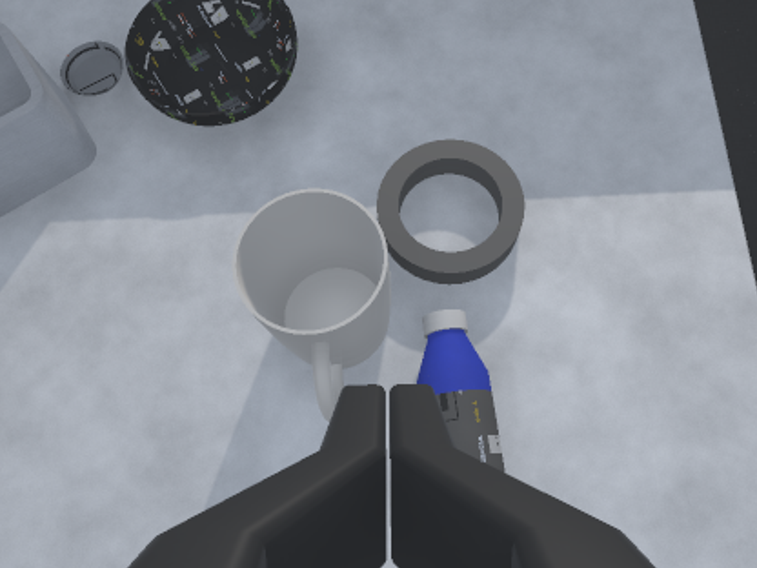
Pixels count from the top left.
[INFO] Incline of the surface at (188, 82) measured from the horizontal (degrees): 0
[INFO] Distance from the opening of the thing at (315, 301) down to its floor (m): 0.11
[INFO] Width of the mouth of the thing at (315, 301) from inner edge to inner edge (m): 0.08
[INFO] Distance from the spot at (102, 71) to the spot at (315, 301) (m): 0.28
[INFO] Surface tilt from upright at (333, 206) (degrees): 1
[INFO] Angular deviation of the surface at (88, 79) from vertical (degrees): 90
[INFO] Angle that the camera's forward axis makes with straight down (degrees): 20
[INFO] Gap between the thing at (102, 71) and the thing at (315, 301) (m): 0.23
